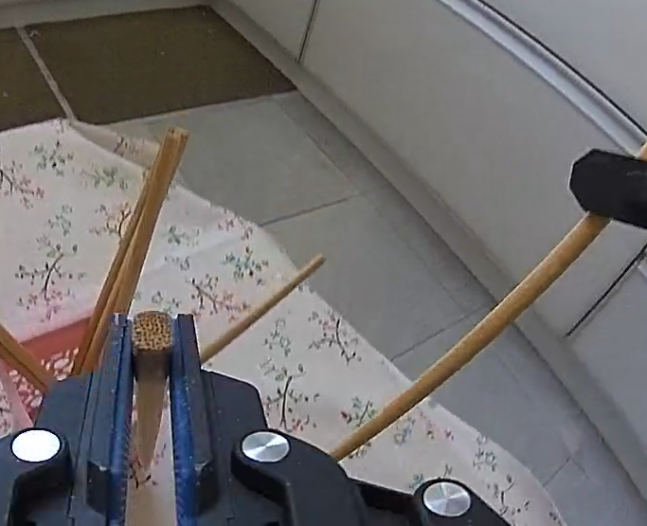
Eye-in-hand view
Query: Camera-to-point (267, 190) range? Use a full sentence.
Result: The distance from the camera to point (267, 190) comes out to 1004 mm.
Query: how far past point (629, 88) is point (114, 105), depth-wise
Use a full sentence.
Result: The depth of point (114, 105) exceeds that of point (629, 88) by 357 mm.
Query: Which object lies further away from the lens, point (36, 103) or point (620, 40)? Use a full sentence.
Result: Measured from the camera, the farther of point (36, 103) and point (620, 40) is point (36, 103).
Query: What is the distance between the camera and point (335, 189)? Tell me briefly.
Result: Point (335, 189) lies at roughly 1063 mm from the camera.
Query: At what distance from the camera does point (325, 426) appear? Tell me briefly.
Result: Point (325, 426) is at a depth of 447 mm.
